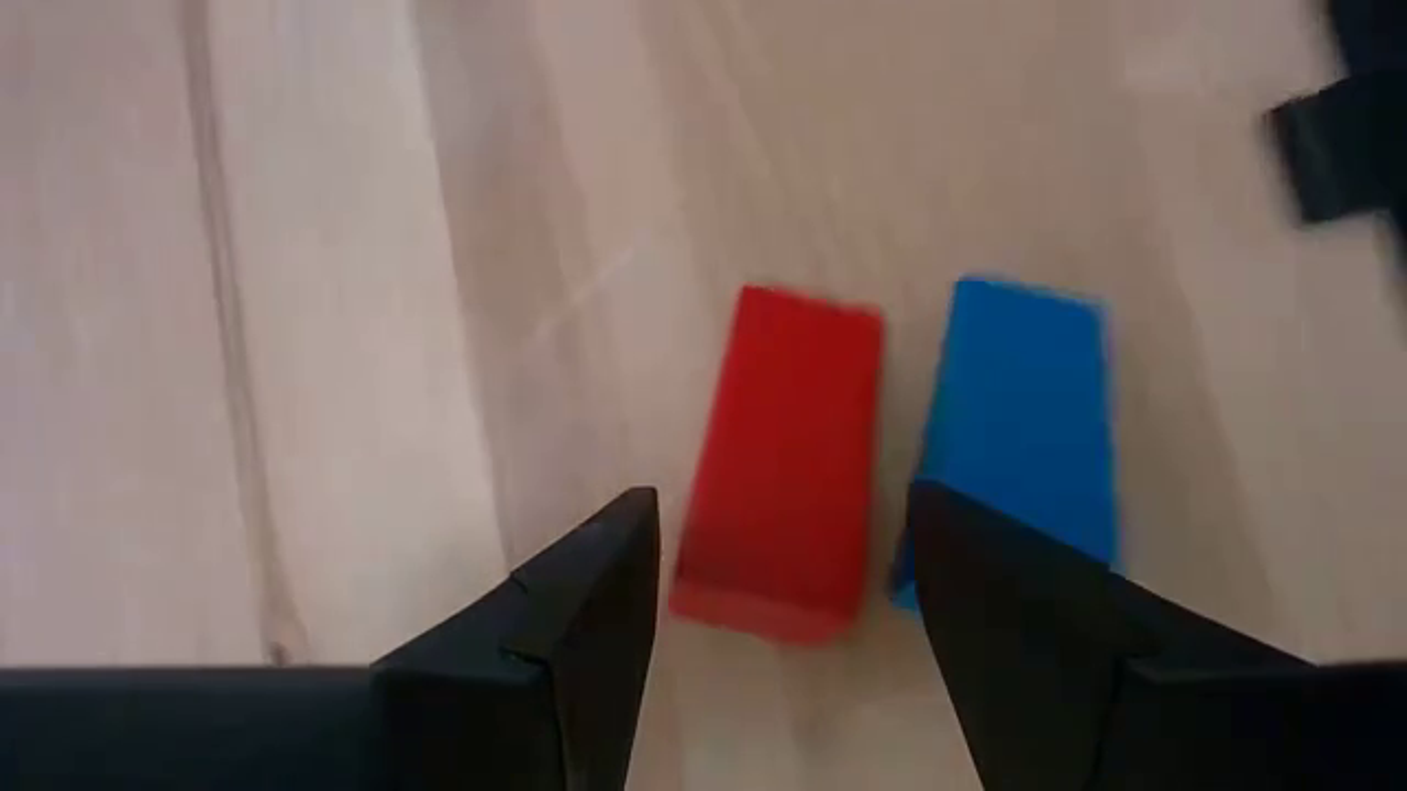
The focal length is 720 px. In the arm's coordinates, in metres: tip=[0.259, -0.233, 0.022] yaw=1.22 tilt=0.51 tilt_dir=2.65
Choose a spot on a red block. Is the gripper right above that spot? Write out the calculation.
Red block: at (783, 466)
Where the gripper would land: (767, 527)
Offset right in the picture ≈ 0.004 m
Offset up in the picture ≈ 0.010 m
Picture right, in the arm's axes = (cos(yaw), sin(yaw)) = (cos(1.22), sin(1.22)) = (0.344, 0.939)
Picture up, in the arm's axes = (-sin(yaw), cos(yaw)) = (-0.939, 0.344)
Move = offset right * picture right + offset up * picture up = 0.004 * (0.344, 0.939) + 0.010 * (-0.939, 0.344) = (-0.008, 0.007) m
New position = tip + move = (0.259, -0.233) + (-0.008, 0.007) = (0.251, -0.226) m
Length of the move = sqrt((-0.008)^2 + 0.007^2) = 0.011 m
Lined up (within 0.02 m)? 0.011 < 0.02, so yes
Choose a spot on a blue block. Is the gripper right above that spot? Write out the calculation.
Blue block: at (1012, 436)
Where the gripper would land: (767, 527)
Offset right in the picture ≈ 0.043 m
Offset up in the picture ≈ 0.015 m
Picture right, in the arm's axes = (cos(yaw), sin(yaw)) = (cos(1.22), sin(1.22)) = (0.344, 0.939)
Picture up, in the arm's axes = (-sin(yaw), cos(yaw)) = (-0.939, 0.344)
Move = offset right * picture right + offset up * picture up = 0.043 * (0.344, 0.939) + 0.015 * (-0.939, 0.344) = (0.001, 0.046) m
New position = tip + move = (0.259, -0.233) + (0.001, 0.046) = (0.260, -0.187) m
Length of the move = sqrt(0.001^2 + 0.046^2) = 0.046 m
Lined up (within 0.02 m)? 0.046 >= 0.02, so no
